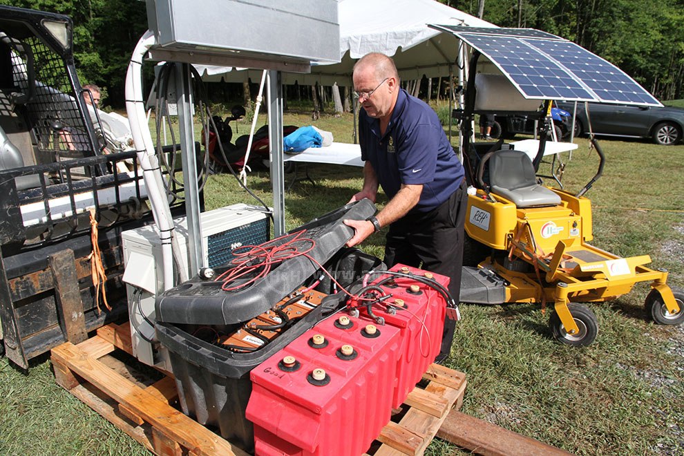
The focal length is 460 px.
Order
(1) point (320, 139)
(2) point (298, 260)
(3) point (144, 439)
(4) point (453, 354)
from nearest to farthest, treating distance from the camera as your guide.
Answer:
(2) point (298, 260)
(3) point (144, 439)
(4) point (453, 354)
(1) point (320, 139)

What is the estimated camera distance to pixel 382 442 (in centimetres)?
215

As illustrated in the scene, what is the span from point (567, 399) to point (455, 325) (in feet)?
2.62

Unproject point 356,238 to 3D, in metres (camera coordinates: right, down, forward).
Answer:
(0.07, 0.05, 2.19)

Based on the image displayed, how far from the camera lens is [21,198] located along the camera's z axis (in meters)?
2.53

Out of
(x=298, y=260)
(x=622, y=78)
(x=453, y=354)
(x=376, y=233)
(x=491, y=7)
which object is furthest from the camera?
(x=491, y=7)

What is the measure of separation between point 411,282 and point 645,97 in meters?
2.88

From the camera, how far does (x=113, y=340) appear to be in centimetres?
281

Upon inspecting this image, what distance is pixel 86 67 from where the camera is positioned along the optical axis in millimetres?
25438

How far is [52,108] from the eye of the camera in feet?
12.0

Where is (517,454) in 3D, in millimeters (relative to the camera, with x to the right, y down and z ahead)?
(830, 1072, 2166)

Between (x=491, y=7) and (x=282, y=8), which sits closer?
(x=282, y=8)

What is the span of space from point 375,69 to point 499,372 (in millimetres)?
2096

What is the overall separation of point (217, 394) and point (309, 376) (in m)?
0.51

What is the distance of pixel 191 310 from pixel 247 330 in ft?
1.28

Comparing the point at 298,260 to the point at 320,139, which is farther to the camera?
the point at 320,139

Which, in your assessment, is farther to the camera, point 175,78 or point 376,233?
point 376,233

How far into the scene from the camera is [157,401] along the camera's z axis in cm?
226

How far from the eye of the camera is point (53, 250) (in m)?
2.64

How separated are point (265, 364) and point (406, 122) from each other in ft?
4.90

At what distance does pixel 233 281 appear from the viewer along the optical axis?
1.89 meters

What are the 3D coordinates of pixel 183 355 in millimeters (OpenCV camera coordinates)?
(-630, 506, 1815)

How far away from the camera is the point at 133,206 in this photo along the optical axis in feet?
9.97
